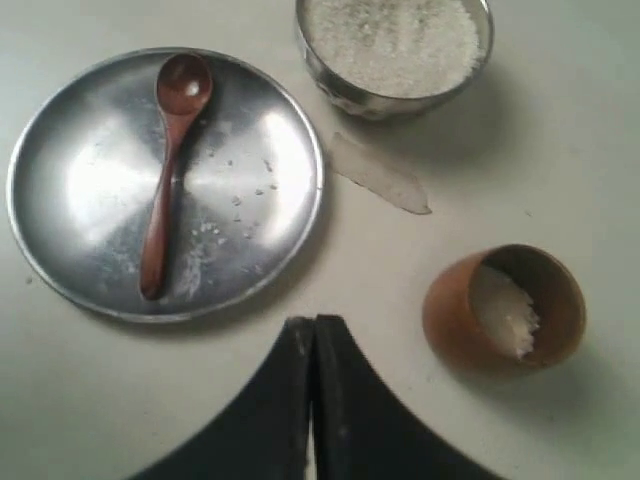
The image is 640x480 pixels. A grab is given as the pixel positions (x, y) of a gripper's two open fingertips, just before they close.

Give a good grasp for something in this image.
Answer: [[437, 262], [501, 394]]

